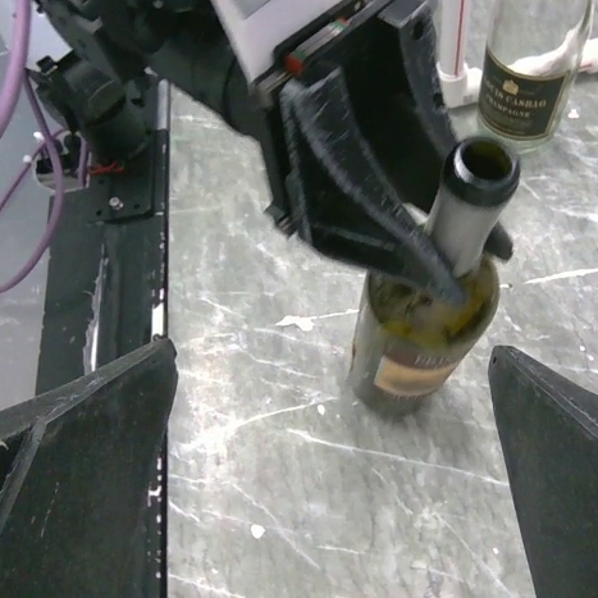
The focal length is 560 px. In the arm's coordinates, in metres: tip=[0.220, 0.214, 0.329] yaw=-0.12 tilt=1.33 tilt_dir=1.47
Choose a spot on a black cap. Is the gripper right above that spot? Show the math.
Black cap: at (482, 169)
Spot straight below the gripper: (384, 494)
Gap right in the image ≈ 0.054 m
Gap up in the image ≈ 0.088 m
Image right, in the arm's axes = (cos(yaw), sin(yaw)) = (cos(-0.12), sin(-0.12)) = (0.993, -0.120)
Image up, in the arm's axes = (-sin(yaw), cos(yaw)) = (0.120, 0.993)
Move = gap right * image right + gap up * image up = 0.054 * (0.993, -0.120) + 0.088 * (0.120, 0.993) = (0.064, 0.081) m
Goal = tip + move = (0.220, 0.214) + (0.064, 0.081) = (0.284, 0.295) m
Length of the move = sqrt(0.064^2 + 0.081^2) = 0.103 m
Lined up (within 0.02 m)? 0.103 >= 0.02, so no
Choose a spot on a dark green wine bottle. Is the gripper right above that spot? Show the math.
Dark green wine bottle: at (418, 332)
Spot straight below the gripper: (384, 494)
Gap right in the image ≈ 0.028 m
Gap up in the image ≈ 0.061 m
Image right, in the arm's axes = (cos(yaw), sin(yaw)) = (cos(-0.12), sin(-0.12)) = (0.993, -0.120)
Image up, in the arm's axes = (-sin(yaw), cos(yaw)) = (0.120, 0.993)
Move = gap right * image right + gap up * image up = 0.028 * (0.993, -0.120) + 0.061 * (0.120, 0.993) = (0.035, 0.057) m
Goal = tip + move = (0.220, 0.214) + (0.035, 0.057) = (0.255, 0.271) m
Length of the move = sqrt(0.035^2 + 0.057^2) = 0.067 m
Lined up (within 0.02 m)? 0.067 >= 0.02, so no
